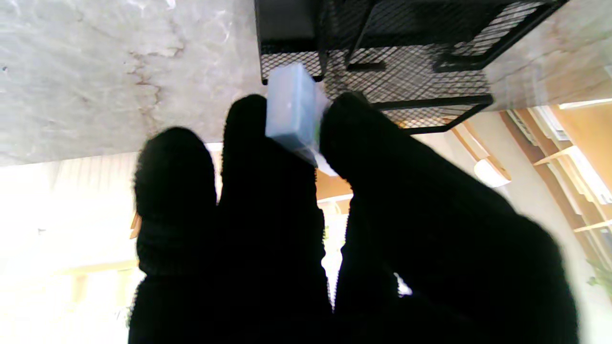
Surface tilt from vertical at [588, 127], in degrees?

about 11°

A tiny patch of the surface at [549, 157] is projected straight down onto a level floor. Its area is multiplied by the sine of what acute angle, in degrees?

about 13°

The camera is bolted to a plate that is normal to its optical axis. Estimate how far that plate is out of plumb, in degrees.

about 13°

